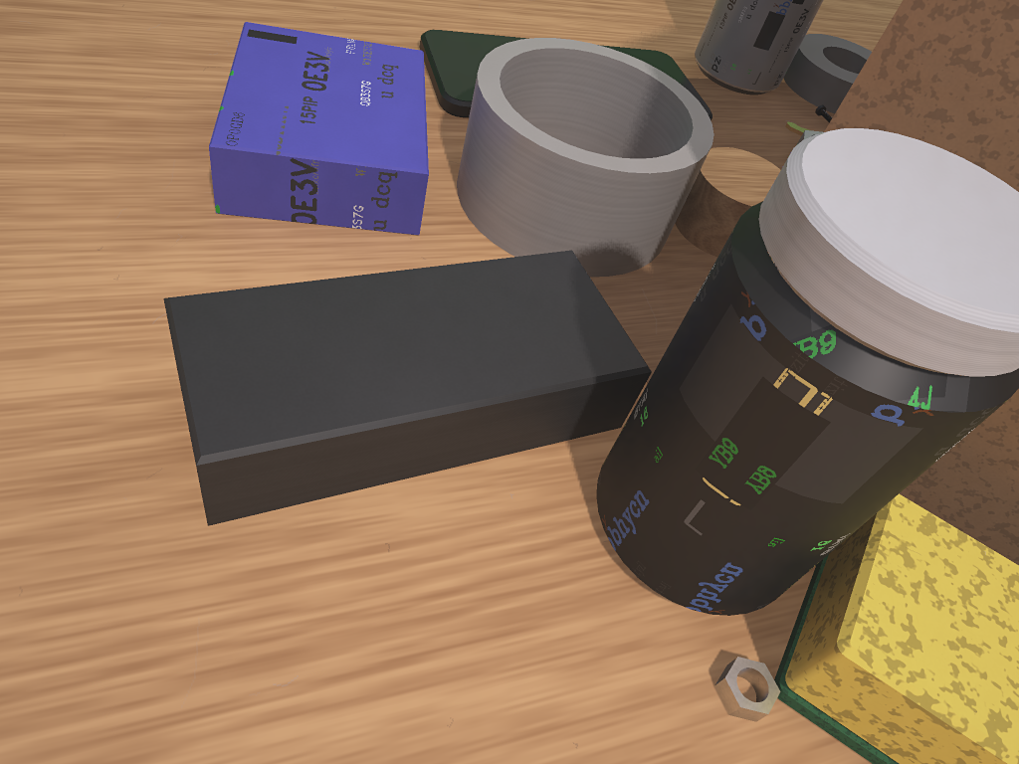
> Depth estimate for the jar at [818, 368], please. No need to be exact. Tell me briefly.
Around 13 cm.
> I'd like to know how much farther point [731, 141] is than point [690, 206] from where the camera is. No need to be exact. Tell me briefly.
Estimated 7 cm.
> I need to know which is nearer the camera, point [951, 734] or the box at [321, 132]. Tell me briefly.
point [951, 734]
